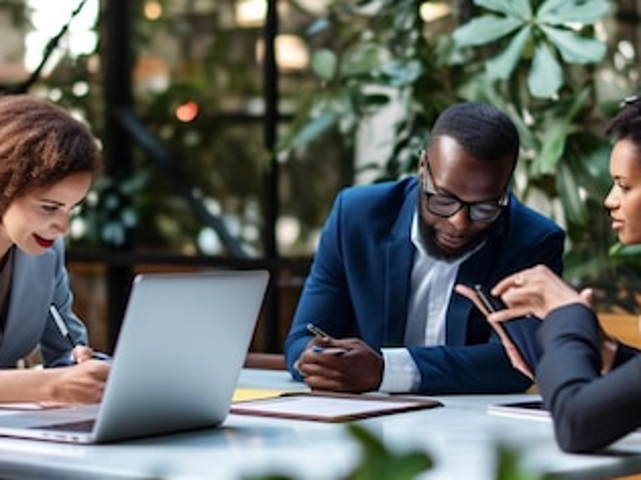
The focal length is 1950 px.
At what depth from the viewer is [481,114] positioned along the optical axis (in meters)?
3.82

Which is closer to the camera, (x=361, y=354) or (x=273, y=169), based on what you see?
(x=361, y=354)

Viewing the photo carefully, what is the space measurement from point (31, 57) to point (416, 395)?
523cm

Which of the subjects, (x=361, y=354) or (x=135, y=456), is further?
(x=361, y=354)

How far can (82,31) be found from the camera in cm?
790

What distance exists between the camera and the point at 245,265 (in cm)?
703

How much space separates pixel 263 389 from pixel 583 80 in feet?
9.71

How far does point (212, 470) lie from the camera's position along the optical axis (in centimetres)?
255

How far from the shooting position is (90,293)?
7.95 metres

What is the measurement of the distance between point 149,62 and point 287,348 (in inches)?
187

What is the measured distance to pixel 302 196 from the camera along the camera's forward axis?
8.38 metres

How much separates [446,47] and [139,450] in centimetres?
352

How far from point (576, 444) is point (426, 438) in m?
0.29

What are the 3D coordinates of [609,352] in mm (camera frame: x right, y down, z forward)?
(430, 168, 2918)

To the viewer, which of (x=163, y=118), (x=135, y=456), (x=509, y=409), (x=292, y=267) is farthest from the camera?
(x=163, y=118)

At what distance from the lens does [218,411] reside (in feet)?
9.88

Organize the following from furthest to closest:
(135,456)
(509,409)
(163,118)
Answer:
(163,118)
(509,409)
(135,456)

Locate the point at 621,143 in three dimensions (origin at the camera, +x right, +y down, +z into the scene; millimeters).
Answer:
(532, -171, 3466)

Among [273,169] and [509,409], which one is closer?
[509,409]

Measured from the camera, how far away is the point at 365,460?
1.39 m

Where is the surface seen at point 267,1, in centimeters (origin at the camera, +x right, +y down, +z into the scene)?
(-19, -87, 714)

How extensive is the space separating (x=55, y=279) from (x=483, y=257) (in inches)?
33.5

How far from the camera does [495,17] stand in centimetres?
580
